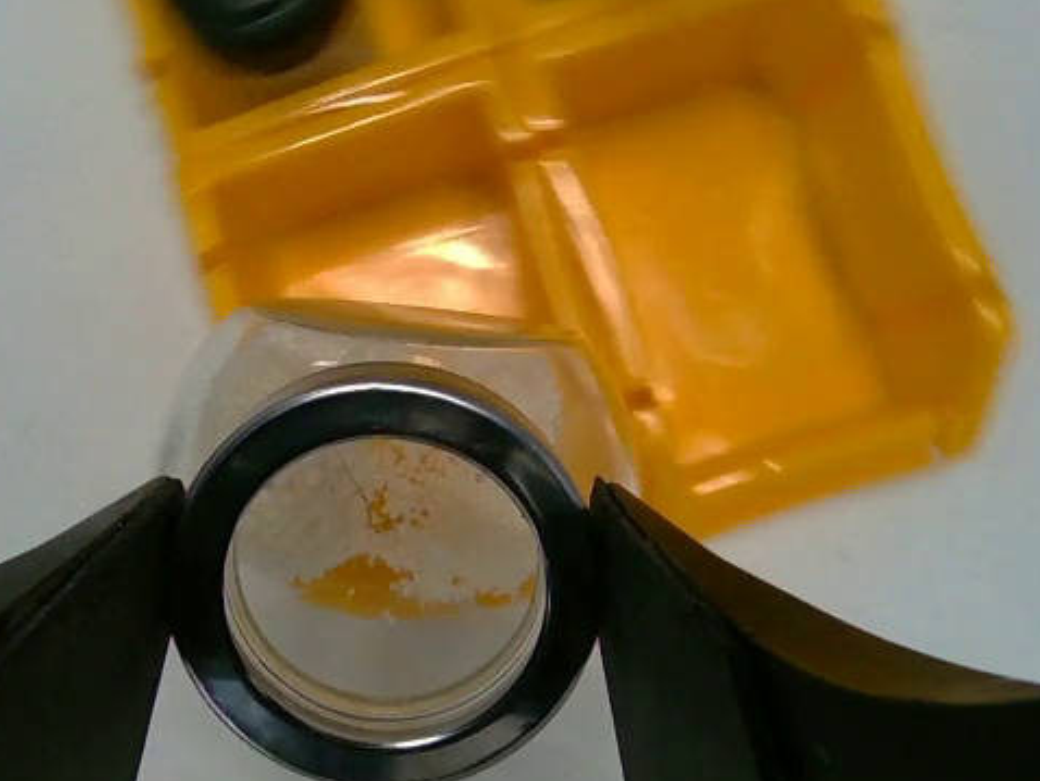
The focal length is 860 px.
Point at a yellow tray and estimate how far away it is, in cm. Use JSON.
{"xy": [673, 164], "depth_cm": 34.6}
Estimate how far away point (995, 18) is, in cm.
34.1
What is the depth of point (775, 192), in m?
0.337
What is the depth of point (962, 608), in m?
0.329
